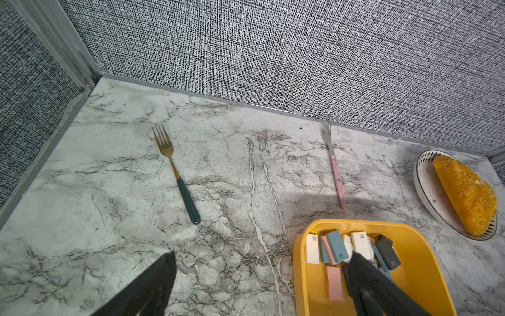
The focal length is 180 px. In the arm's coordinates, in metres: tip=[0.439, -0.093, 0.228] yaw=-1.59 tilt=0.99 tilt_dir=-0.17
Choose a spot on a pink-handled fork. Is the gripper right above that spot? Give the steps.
Pink-handled fork: at (337, 178)
Going straight down, the gripper lands at: (226, 263)
Error right in the image ≈ 0.224 m
Error up in the image ≈ 0.153 m
Image right, in the arm's axes = (cos(yaw), sin(yaw)) = (cos(-1.59), sin(-1.59)) = (-0.019, -1.000)
Image up, in the arm's axes = (-sin(yaw), cos(yaw)) = (1.000, -0.019)
Move = error right × image right + error up × image up = 0.224 × (-0.019, -1.000) + 0.153 × (1.000, -0.019) = (0.149, -0.227) m
Goal = tip + move = (0.439, -0.093) + (0.149, -0.227) = (0.588, -0.320) m
Distance to move = √(0.149² + (-0.227)²) = 0.272 m
Lined up (within 0.02 m)? 0.272 ≥ 0.02, so no
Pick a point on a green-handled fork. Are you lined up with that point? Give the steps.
Green-handled fork: at (185, 197)
Going straight down, the gripper lands at: (226, 263)
Error right in the image ≈ -0.078 m
Error up in the image ≈ 0.094 m
Image right, in the arm's axes = (cos(yaw), sin(yaw)) = (cos(-1.59), sin(-1.59)) = (-0.019, -1.000)
Image up, in the arm's axes = (-sin(yaw), cos(yaw)) = (1.000, -0.019)
Move = error right × image right + error up × image up = -0.078 × (-0.019, -1.000) + 0.094 × (1.000, -0.019) = (0.095, 0.076) m
Goal = tip + move = (0.439, -0.093) + (0.095, 0.076) = (0.534, -0.017) m
Distance to move = √(0.095² + 0.076²) = 0.122 m
Lined up (within 0.02 m)? 0.122 ≥ 0.02, so no
